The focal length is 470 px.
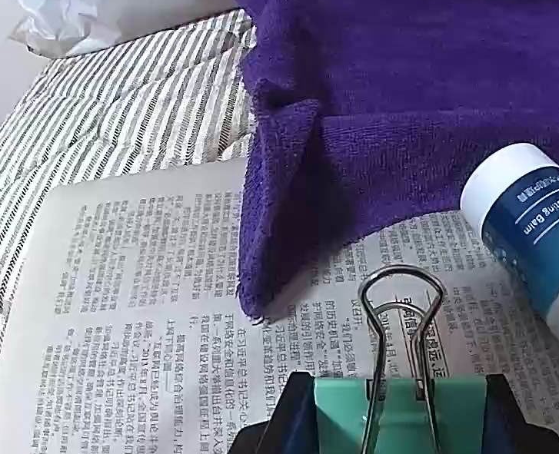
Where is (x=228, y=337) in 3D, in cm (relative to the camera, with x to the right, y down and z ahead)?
(-1.6, 3.3, 14.1)

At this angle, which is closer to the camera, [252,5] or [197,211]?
[197,211]

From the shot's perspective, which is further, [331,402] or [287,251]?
[287,251]

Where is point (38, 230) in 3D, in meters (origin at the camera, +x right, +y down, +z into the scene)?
(-0.110, 0.000, 0.194)

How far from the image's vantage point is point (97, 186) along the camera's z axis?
205mm

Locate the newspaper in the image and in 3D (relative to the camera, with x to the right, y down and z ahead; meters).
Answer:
(136, 333), at (-0.048, 0.033, 0.148)

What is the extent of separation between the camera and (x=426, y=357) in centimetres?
12.4

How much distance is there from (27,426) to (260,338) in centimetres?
8.6

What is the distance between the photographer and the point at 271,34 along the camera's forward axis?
8.51 inches

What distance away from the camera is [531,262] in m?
0.115

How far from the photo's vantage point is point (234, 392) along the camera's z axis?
0.420ft

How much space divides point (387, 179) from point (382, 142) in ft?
0.043

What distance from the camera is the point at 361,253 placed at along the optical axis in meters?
0.156

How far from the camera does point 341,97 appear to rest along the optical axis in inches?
8.64

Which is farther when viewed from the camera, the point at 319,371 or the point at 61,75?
the point at 61,75

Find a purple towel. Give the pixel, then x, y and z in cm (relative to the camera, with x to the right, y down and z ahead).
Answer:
[520,95], at (11.5, -6.8, 20.5)

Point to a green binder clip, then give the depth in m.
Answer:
(401, 425), 0.100 m

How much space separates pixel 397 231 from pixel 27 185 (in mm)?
193

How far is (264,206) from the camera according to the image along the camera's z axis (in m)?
0.128

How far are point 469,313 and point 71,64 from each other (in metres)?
0.343
